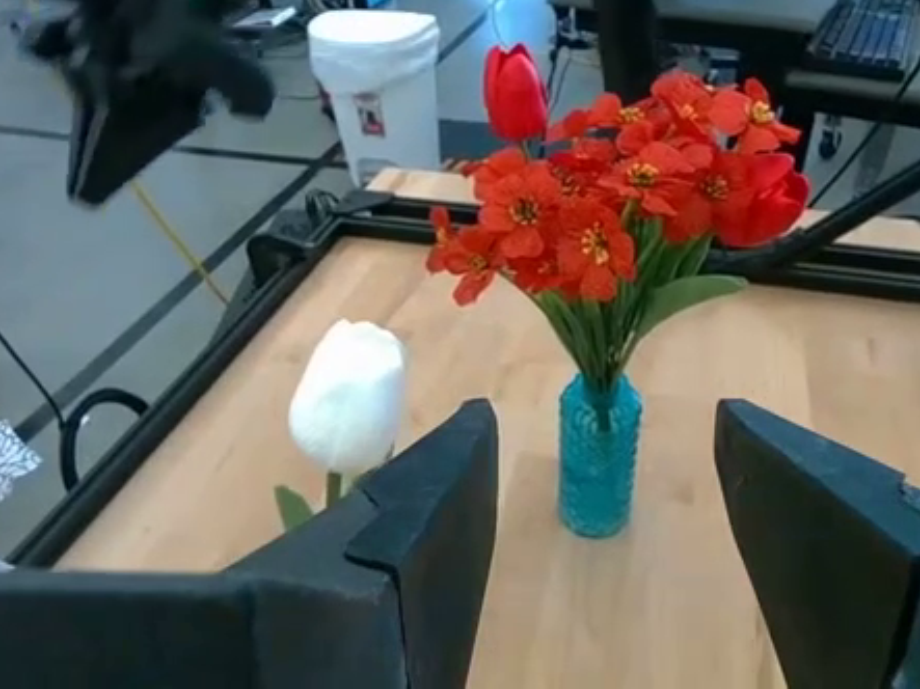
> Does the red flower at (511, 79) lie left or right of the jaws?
Left for the red flower at (511, 79).
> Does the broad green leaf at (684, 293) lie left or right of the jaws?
Right for the broad green leaf at (684, 293).
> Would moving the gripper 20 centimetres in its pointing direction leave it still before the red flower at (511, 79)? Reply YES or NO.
YES
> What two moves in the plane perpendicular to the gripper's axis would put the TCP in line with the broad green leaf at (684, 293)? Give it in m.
You'd move 0.060 metres right and 0.047 metres down.
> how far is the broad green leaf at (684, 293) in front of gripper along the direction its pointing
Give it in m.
0.226 metres.
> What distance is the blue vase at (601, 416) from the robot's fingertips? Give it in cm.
32.7 centimetres away.
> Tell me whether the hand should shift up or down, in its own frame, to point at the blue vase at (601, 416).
Move the gripper down.
